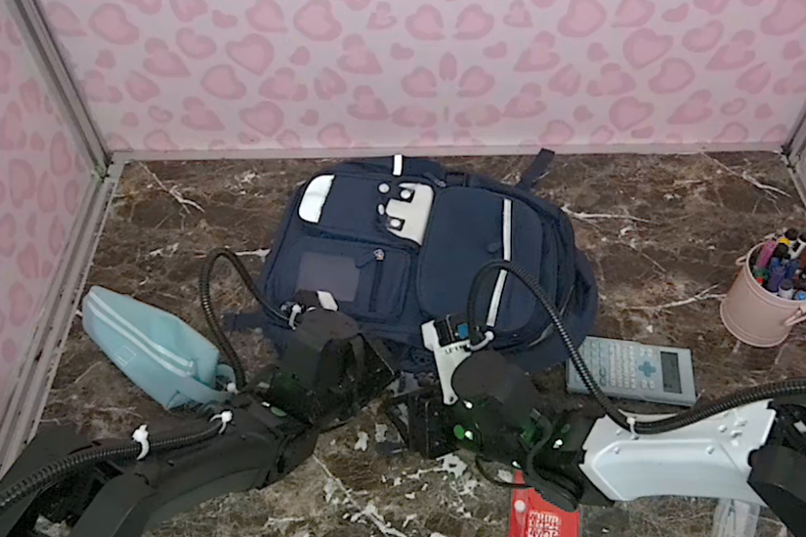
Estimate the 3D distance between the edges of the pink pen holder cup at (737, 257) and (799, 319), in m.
0.106
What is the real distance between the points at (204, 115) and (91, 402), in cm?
49.0
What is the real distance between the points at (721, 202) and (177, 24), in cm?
88.3
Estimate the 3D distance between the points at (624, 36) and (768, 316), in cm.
45.4
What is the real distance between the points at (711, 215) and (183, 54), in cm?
85.7
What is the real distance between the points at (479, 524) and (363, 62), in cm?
67.7
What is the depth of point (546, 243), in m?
1.035
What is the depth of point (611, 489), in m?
0.627
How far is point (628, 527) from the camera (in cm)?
84.6
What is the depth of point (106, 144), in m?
1.257
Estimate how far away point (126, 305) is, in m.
0.972
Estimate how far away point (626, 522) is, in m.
0.851
